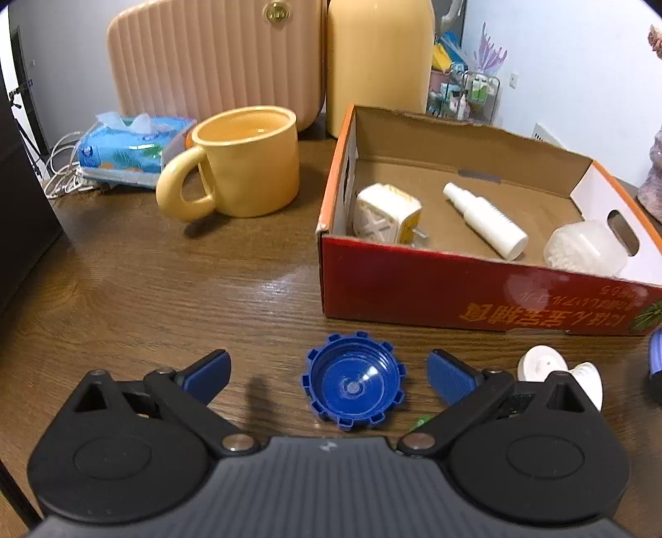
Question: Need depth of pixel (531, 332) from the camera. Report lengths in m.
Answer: 0.190 m from the camera.

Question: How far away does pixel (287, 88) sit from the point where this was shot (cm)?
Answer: Approximately 32.7 cm.

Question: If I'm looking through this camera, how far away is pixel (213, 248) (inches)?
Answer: Around 9.7 in.

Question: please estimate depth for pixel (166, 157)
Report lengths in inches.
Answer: 11.4 in.

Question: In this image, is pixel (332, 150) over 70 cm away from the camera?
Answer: No

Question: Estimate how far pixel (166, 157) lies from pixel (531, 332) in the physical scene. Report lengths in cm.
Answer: The distance is about 38.3 cm.

